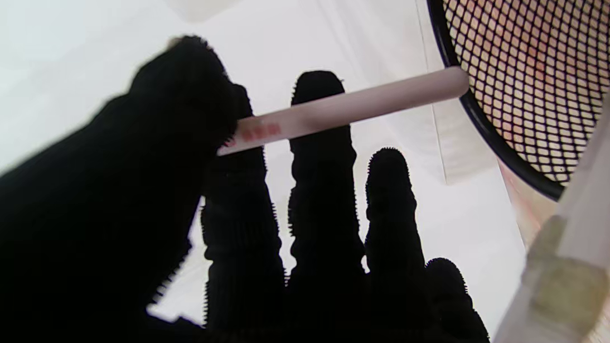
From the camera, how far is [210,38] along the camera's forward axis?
12.53 inches

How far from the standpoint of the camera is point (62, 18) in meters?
0.305

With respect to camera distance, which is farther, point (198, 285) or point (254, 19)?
point (198, 285)

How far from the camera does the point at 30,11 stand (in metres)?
0.301

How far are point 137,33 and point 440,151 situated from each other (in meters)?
0.358

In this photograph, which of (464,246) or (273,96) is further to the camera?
(464,246)

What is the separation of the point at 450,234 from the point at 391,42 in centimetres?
25.9

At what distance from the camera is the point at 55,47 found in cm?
31.2

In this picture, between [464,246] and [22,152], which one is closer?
[22,152]

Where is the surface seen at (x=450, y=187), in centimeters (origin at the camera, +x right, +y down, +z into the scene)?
(18.8, 2.0, 38.4)

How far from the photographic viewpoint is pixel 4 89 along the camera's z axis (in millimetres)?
319

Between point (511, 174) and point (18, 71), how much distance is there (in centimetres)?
53.5

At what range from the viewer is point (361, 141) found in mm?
364

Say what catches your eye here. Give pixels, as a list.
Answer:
- brush [345,108]

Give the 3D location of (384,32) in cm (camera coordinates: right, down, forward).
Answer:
(8.6, -15.0, 32.6)

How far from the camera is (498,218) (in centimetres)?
39.0

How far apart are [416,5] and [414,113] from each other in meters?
0.113

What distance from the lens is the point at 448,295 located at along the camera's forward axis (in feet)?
0.396
